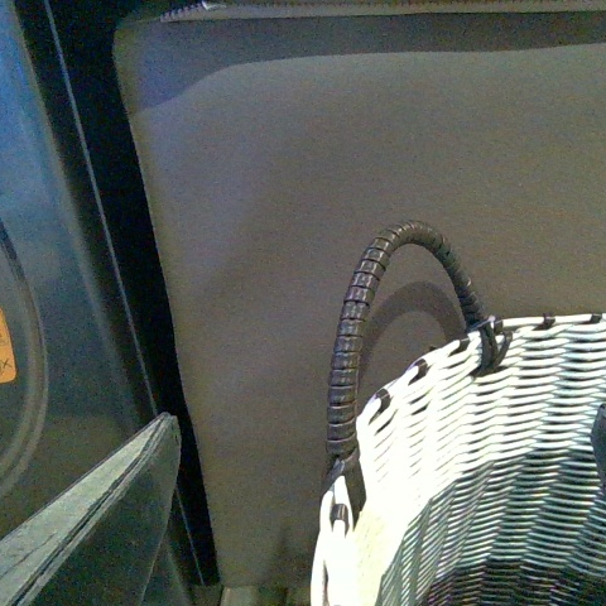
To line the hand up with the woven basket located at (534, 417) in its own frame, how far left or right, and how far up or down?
right 13.1cm and down 16.7cm

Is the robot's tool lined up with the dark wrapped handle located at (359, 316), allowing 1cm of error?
no

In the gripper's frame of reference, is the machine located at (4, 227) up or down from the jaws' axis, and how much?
down 3.0cm

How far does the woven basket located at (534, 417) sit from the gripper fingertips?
28.2cm

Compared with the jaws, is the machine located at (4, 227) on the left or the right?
left

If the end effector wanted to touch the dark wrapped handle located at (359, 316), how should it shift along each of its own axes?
right 0.2cm, down 3.1cm and forward 9.3cm

